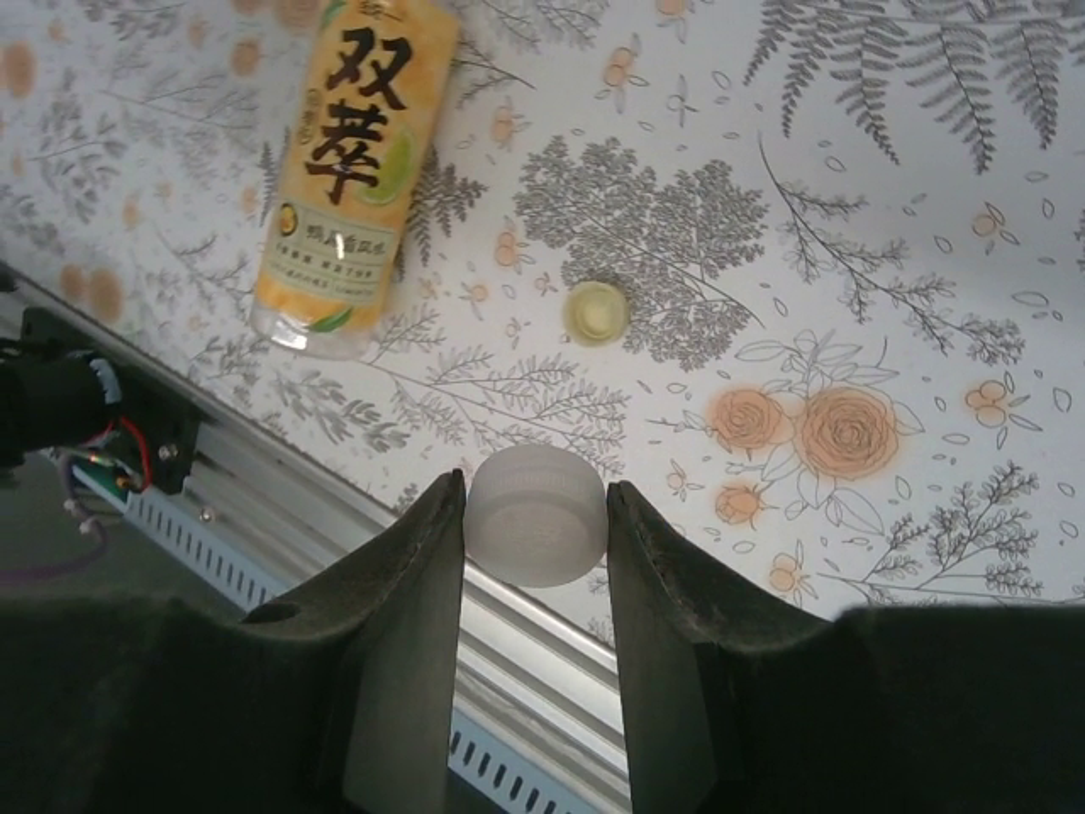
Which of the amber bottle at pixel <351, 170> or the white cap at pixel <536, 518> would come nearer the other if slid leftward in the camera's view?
The white cap.

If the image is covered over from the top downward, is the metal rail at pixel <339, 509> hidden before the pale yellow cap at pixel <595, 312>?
No.

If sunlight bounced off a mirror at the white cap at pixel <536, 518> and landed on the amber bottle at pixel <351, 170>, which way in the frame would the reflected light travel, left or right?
Left.

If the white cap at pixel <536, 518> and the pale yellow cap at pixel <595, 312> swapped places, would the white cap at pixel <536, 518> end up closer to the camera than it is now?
No.

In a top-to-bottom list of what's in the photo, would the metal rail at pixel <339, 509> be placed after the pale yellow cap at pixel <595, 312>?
Yes.

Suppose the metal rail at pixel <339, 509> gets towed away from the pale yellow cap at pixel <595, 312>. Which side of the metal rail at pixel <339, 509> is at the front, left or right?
Left.

